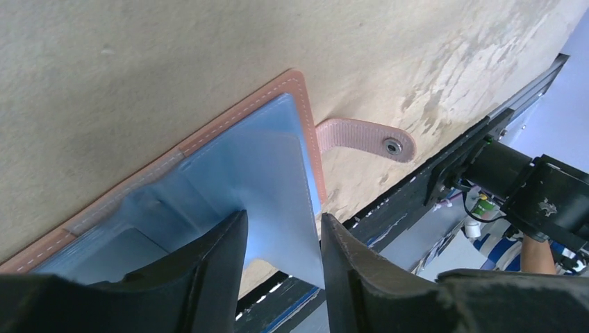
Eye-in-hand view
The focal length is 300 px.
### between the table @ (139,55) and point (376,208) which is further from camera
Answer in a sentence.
Between the table @ (139,55) and point (376,208), the object deeper in the scene is point (376,208).

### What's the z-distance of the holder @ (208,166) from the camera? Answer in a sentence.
In this image, the depth of the holder @ (208,166) is roughly 4.6 inches.

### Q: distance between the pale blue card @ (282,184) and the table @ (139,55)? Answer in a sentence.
The distance separating the pale blue card @ (282,184) and the table @ (139,55) is roughly 2.8 inches.

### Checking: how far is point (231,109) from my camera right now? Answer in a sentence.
From where the picture was taken, point (231,109) is about 4.5 inches away.

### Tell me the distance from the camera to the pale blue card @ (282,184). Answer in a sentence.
The picture puts the pale blue card @ (282,184) at a depth of 5.0 inches.

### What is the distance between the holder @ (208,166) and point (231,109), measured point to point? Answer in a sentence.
Taking depth into account, the holder @ (208,166) and point (231,109) are 1.0 inches apart.

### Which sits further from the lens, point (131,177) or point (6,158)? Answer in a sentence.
Between point (6,158) and point (131,177), the more distant from the lens is point (131,177).

